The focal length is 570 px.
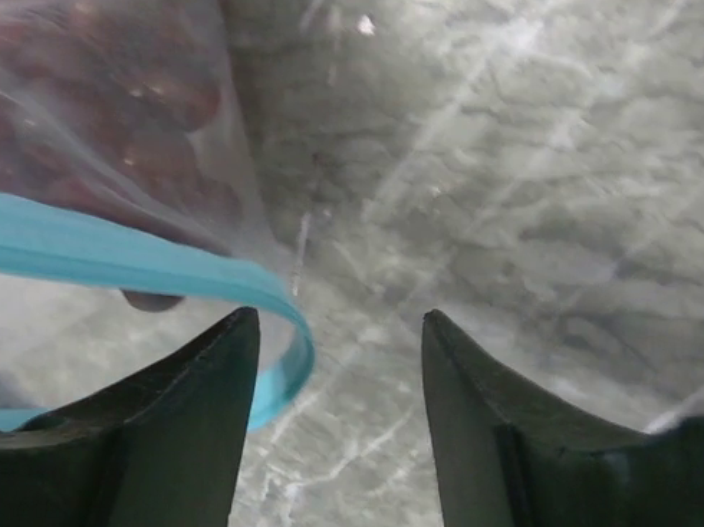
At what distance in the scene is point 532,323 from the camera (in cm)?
17.0

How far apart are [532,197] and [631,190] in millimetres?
26

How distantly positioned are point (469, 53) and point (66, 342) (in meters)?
0.26

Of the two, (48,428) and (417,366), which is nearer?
(48,428)

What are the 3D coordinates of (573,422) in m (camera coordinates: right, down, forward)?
(0.030, 0.021, 0.076)

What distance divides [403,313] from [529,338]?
0.139 ft

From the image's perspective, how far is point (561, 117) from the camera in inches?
5.82

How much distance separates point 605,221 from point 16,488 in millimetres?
144

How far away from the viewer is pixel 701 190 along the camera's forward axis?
0.449ft

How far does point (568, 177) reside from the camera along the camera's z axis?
0.498ft

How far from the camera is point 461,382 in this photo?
0.10 metres

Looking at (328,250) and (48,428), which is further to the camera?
(328,250)

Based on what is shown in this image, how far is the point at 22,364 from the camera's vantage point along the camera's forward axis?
1.123 ft

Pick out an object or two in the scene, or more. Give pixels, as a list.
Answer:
- thin teal-blue zipper strip (73, 249)

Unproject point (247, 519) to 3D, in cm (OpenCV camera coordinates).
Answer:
(-5.0, 12.4, 27.5)

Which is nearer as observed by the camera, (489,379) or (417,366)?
(489,379)

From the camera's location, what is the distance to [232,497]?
0.12 metres

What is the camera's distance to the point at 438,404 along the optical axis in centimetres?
11.3
